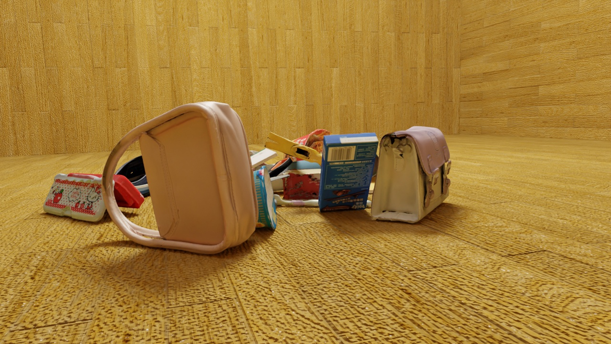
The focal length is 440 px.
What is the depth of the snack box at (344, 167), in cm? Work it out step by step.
Opposite edges: (352, 133), (346, 210)
True span ≈ 12.8 cm
Span in the image = √((352 - 346)² + (210 - 133)²) = 77 px
Distance = focal length × true span / span in the image = 440 × 12.8 / 77 = 73.1 cm
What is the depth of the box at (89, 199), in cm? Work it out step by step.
Opposite edges: (47, 195), (144, 199)
True span ≈ 18.2 cm
Span in the image = √((144 - 47)² + (199 - 195)²) = 97 px
Distance = focal length × true span / span in the image = 440 × 18.2 / 97 = 82.6 cm
